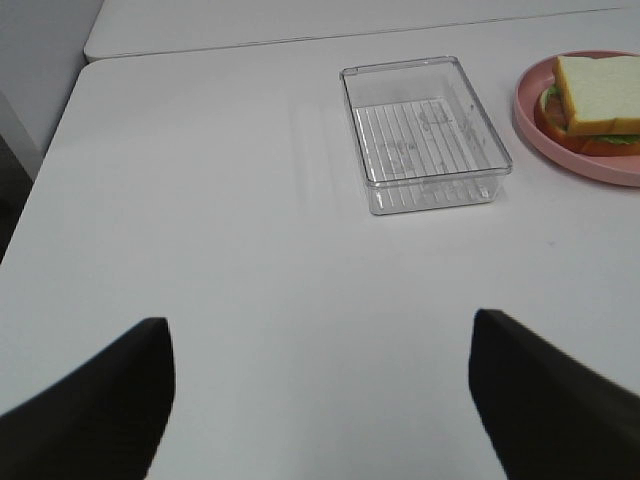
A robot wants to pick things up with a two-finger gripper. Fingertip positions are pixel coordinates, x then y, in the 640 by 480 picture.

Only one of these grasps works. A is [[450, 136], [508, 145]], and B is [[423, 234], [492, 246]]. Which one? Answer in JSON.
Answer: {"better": "A", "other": "misses"}

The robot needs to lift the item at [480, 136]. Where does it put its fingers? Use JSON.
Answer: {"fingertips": [[441, 117], [500, 131]]}

